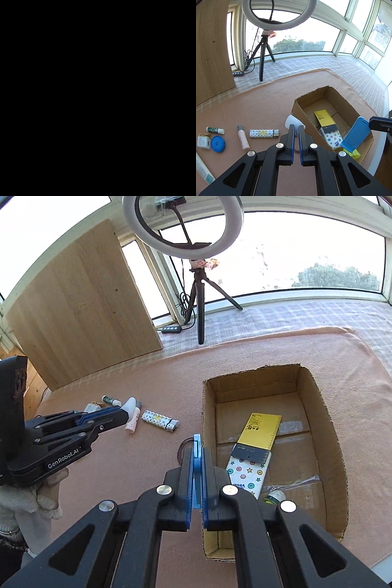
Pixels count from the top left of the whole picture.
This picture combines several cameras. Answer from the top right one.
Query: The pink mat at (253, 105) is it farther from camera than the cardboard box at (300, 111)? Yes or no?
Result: yes
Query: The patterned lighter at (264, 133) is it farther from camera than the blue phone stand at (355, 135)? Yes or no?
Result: yes
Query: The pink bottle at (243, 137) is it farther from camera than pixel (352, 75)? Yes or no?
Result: no
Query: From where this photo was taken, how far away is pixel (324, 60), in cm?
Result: Somewhere near 68cm.
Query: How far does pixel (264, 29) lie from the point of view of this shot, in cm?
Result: Around 27cm.
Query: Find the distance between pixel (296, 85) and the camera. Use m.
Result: It's about 0.39m away.
